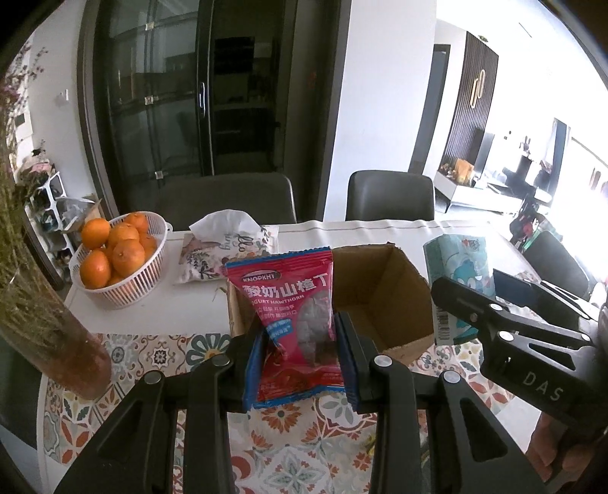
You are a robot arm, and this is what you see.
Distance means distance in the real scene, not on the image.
Between point <382, 346> and point <267, 218>, what's the distance?
Answer: 405 mm.
Say whether point <244, 355> is located less than 200 mm from the camera that shot this.
Answer: Yep.
How distant is point <427, 234> from point <234, 314>?
Answer: 619 mm.
what depth is point <382, 346> at
Answer: 356 mm.
